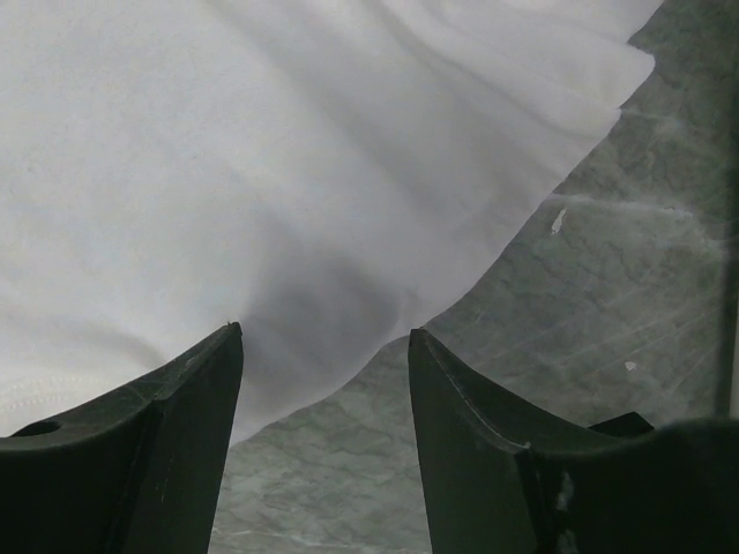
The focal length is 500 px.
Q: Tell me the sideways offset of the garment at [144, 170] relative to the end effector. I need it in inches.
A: It comes to 2.0 inches to the left.
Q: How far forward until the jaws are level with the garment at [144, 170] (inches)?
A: The garment at [144, 170] is 1.2 inches ahead.
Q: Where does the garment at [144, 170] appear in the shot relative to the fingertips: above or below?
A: The garment at [144, 170] appears above the fingertips in the shot.
